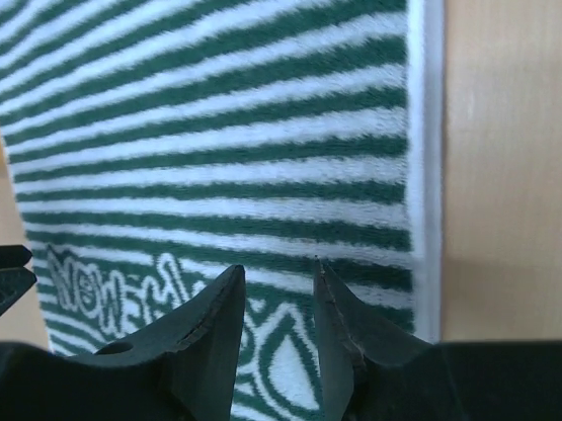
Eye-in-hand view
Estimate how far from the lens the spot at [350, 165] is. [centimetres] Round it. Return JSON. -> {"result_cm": 16}
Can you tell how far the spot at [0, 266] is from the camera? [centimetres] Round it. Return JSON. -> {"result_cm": 24}
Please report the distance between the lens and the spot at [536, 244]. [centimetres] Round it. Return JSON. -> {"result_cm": 12}
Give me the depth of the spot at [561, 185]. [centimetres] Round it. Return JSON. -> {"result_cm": 12}
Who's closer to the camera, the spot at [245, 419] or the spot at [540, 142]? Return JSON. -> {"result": "spot at [540, 142]"}
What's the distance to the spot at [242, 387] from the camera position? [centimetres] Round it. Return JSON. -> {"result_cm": 21}
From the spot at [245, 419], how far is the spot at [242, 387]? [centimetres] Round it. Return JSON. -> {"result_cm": 2}
